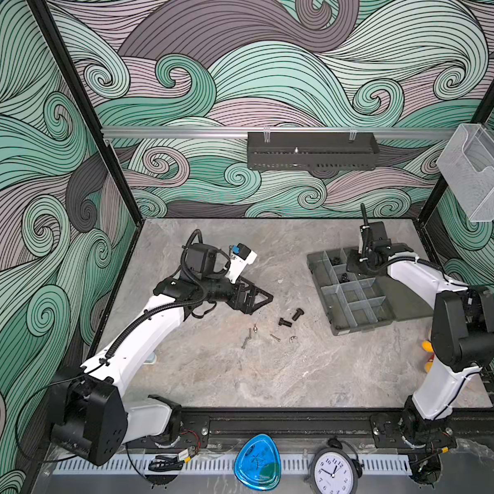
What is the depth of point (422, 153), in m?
1.050
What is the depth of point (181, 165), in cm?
108.9
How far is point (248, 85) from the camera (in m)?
0.877
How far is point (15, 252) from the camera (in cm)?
67.2
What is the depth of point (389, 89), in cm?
88.4
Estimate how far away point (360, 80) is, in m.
0.864
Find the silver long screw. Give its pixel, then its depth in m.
(250, 329), 0.932 m
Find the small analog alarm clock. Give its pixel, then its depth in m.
(336, 468), 0.680 m
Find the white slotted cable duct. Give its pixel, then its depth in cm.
(294, 465), 71.1 cm
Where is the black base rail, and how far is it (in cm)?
(291, 430), 76.1 cm
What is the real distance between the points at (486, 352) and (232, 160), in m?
0.899
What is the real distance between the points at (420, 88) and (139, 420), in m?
1.092
